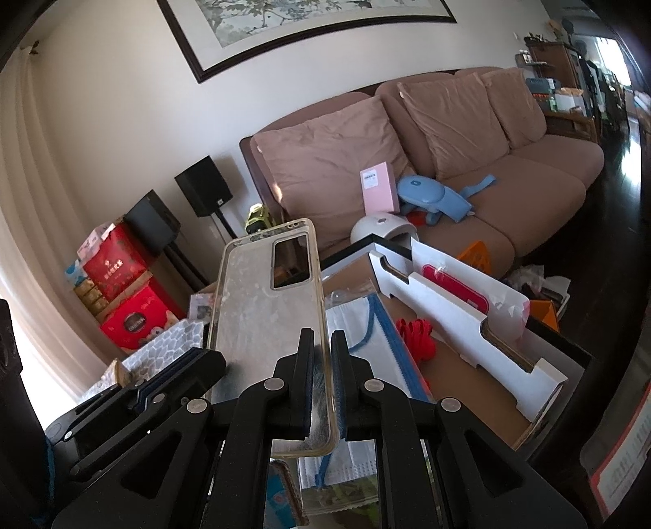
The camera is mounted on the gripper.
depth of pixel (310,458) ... 13.6 centimeters
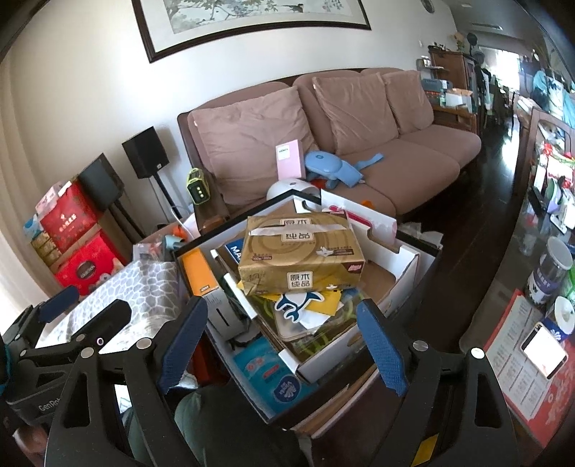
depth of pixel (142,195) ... 105.8 centimeters
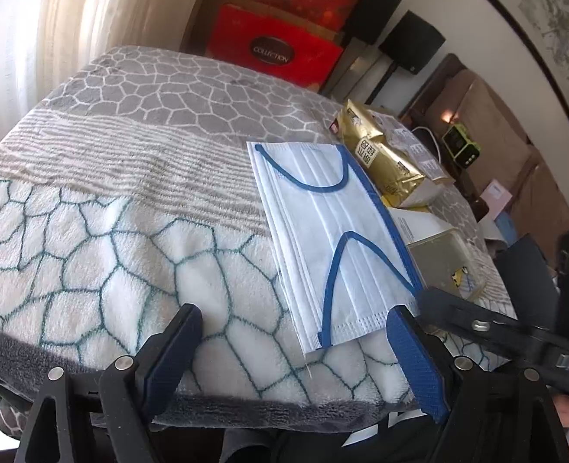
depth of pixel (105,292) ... 10.2 centimeters
